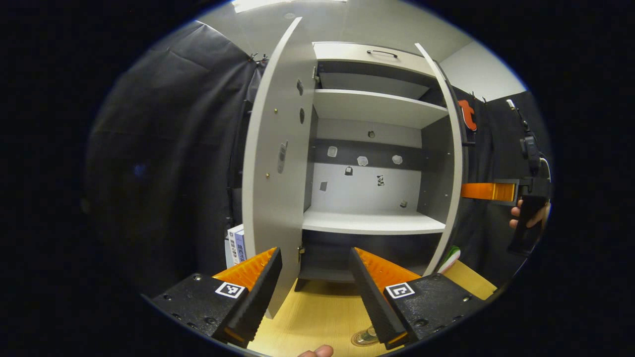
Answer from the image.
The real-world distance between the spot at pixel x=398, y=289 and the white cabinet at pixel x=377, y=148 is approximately 27.0in.
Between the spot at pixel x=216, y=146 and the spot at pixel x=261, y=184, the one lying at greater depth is the spot at pixel x=216, y=146.
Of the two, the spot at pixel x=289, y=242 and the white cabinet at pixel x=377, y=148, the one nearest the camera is the spot at pixel x=289, y=242.
